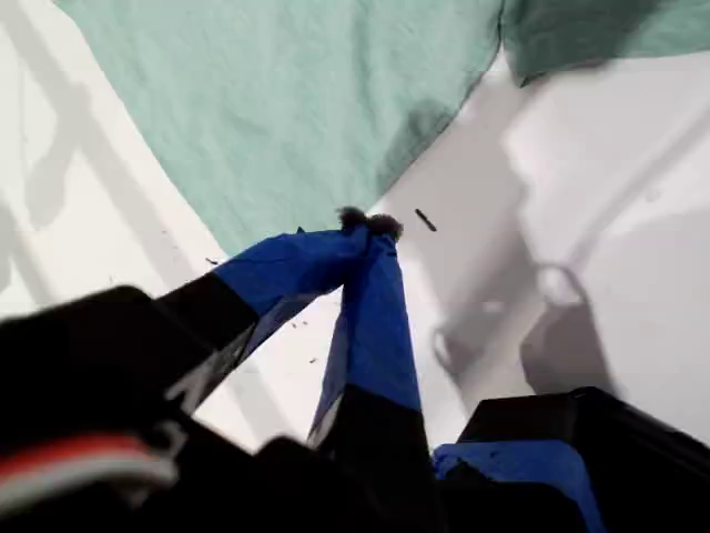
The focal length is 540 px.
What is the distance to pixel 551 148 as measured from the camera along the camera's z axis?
10.04 inches

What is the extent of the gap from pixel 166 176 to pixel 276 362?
143 mm

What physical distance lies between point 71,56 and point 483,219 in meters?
0.297

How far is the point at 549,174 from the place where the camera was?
259 mm

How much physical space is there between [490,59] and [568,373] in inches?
6.26

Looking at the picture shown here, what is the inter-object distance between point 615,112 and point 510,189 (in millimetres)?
55

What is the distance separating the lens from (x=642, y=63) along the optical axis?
0.231 m

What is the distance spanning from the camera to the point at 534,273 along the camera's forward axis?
10.77 inches

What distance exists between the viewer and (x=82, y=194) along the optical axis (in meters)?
0.398

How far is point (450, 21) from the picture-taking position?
256 mm

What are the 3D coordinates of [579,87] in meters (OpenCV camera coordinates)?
(0.101, -0.080, 0.244)

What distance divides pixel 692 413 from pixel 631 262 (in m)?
0.077

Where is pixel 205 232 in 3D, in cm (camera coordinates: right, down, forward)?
(-9.6, -2.3, 35.7)

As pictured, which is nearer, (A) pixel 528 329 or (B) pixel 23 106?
(A) pixel 528 329

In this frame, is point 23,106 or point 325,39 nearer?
point 325,39

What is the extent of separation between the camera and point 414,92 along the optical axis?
0.906 ft

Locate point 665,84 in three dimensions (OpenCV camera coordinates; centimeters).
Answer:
(13.1, -7.6, 23.0)

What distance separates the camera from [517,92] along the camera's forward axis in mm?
255

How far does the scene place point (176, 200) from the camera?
1.182ft

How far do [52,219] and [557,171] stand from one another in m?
0.361
